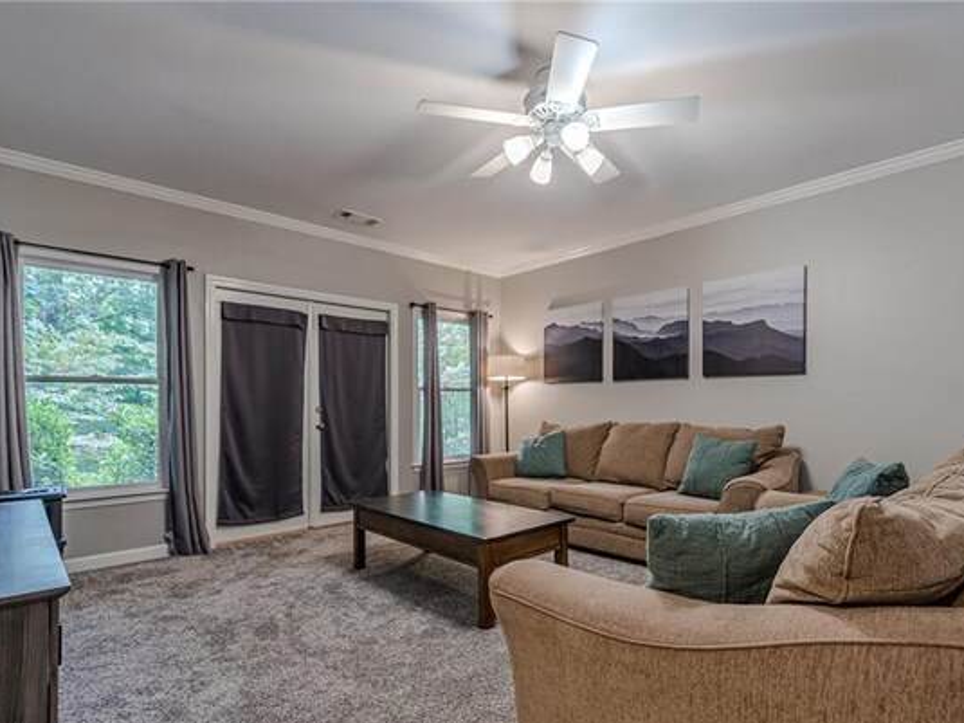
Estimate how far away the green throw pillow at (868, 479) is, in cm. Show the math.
Opposite edges: (829, 491), (909, 482)
Actual span ≈ 31.2 cm
Span in the image = √((909 − 829)² + (491 − 482)²) = 81 px
Focal length ≈ 530 px
Depth = focal length × actual span ÷ span in the image = 530 × 31.2 ÷ 81 = 204.1 cm
